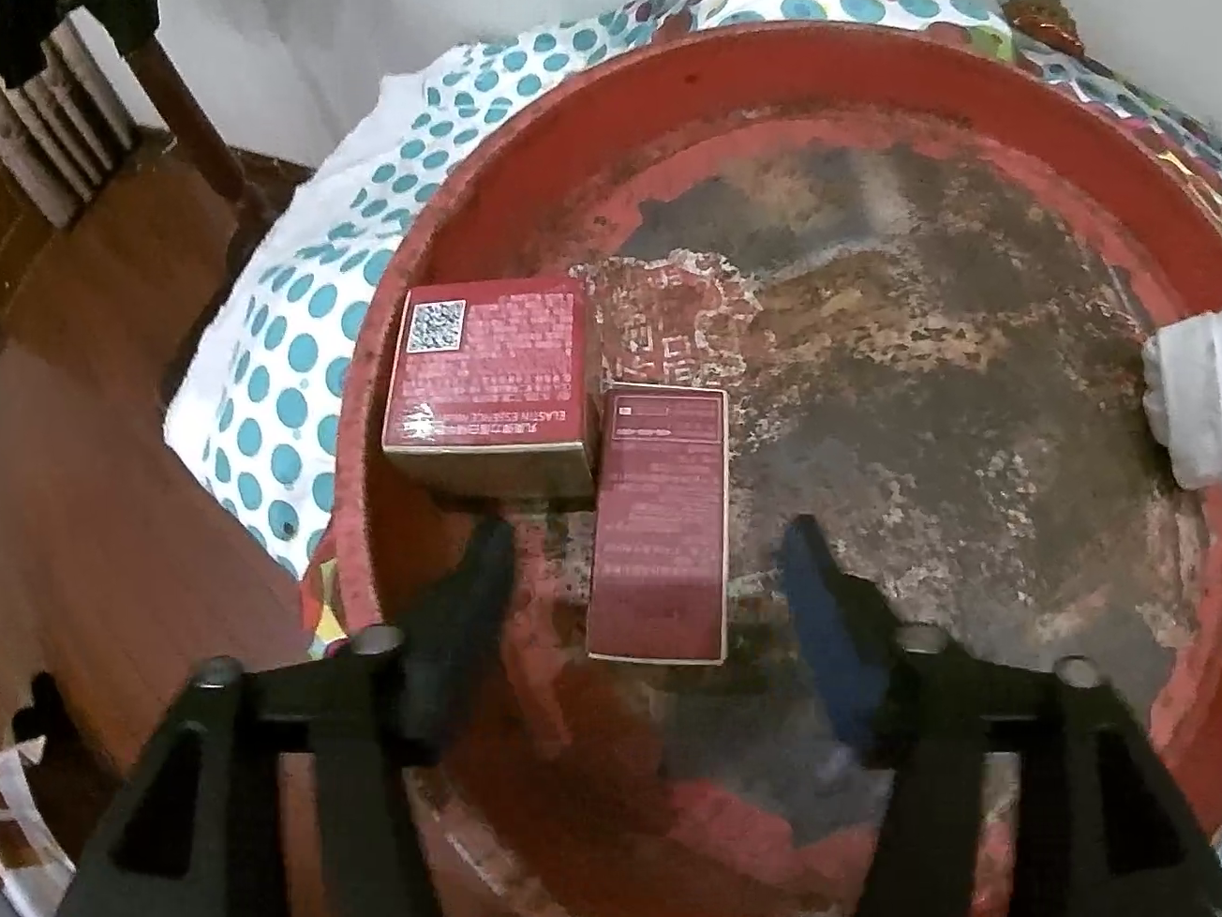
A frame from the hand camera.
distance from camera to the slim red box at (657, 608) = 110 millimetres
true width of the slim red box at (657, 608) = 27 millimetres
